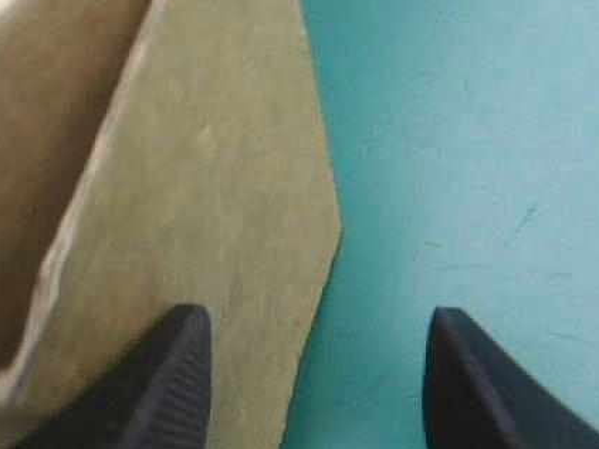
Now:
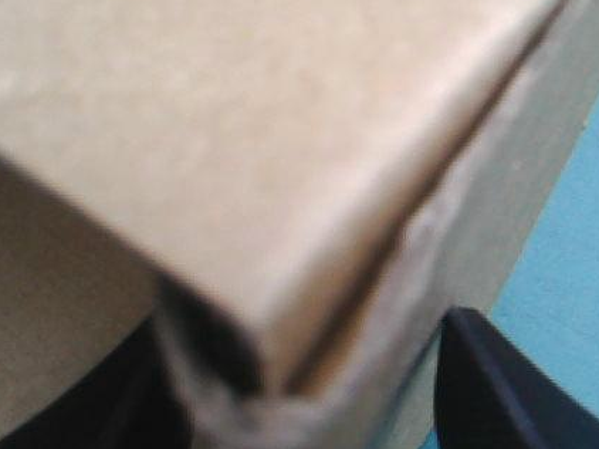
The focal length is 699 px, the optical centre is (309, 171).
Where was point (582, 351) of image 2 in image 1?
[426, 157]
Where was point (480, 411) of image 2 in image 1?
on the gripper
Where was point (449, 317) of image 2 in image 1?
on the gripper
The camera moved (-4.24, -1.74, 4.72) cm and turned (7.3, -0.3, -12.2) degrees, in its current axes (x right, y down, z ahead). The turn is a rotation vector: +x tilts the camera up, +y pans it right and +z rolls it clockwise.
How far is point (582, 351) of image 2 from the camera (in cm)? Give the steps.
In image 1: (426, 157)
Lens distortion: small
With the camera's turn undone = (426, 157) rotated by (-7.3, 0.3, 12.2) degrees = (421, 271)
Shift in x = 421 − 582 = -161 px
Pixels from centre = 421 − 309 = 112 px
Depth = (focal length × move right − pixels from centre × move ahead) / shift = (699 × (-4.24) − 112 × 4.72) / (-161) = (-2963.76 − 528.64) / (-161) = -3492.4 / (-161) = 21.7 cm
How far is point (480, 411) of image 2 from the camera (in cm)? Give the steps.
In image 1: it moves with the camera, so can't triangulate
Depth by eye ≈ 9.7 cm
